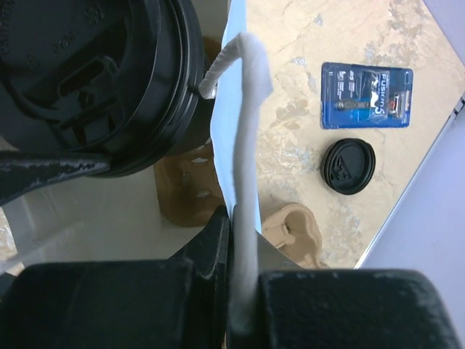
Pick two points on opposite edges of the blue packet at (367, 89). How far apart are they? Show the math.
Physical size ≈ 10.0 cm
Edges: (367, 66), (367, 126)
Apparent size = 126 - 66 = 60 px
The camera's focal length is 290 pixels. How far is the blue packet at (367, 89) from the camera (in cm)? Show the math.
Depth = focal length * physical size / apparent size = 290 * 10.0 / 60 = 48.3 cm
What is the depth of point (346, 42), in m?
0.46
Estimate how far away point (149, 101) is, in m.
0.10
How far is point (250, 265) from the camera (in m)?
0.08
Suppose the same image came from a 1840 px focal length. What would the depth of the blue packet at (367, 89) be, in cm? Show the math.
Depth = focal length * physical size / apparent size = 1840 * 10.0 / 60 = 306.7 cm
